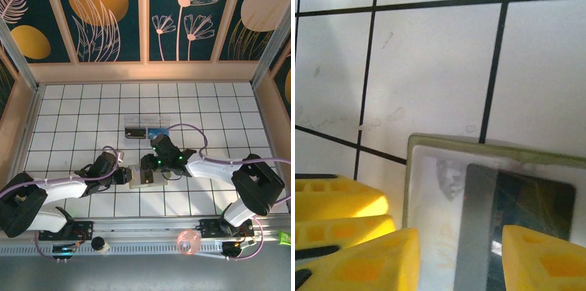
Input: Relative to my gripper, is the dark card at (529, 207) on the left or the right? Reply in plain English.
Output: To grasp the dark card at (529, 207), the jaws have to slide right.
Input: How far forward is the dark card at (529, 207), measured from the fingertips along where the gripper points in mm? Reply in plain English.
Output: For the fingertips to be even with the dark card at (529, 207), the arm must advance 33 mm.
